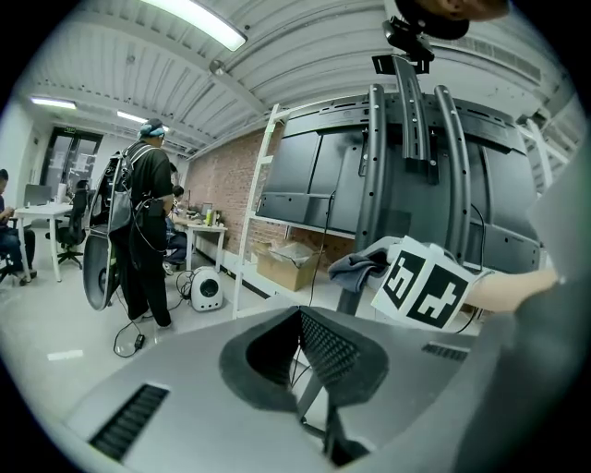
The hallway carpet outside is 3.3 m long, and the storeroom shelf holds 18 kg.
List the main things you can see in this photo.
There are people, white tables, a brick wall, a cardboard box, a large screen stand seen from behind, a white device on the floor, ceiling lights and a black-and-white marker.
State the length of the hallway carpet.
The hallway carpet is 3.3 m long.
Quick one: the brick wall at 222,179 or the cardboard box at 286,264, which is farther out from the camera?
the brick wall
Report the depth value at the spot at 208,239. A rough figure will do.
About 9 ft from the camera.
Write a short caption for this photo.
A fisheye view of a bright workspace where a person wearing a backpack stands near a brick wall and a large dark screen stand.
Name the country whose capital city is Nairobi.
Nairobi is the capital of Kenya.
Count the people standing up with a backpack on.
One person is standing with a backpack on.
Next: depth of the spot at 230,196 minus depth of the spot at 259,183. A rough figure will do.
Depth difference is 4 ft.
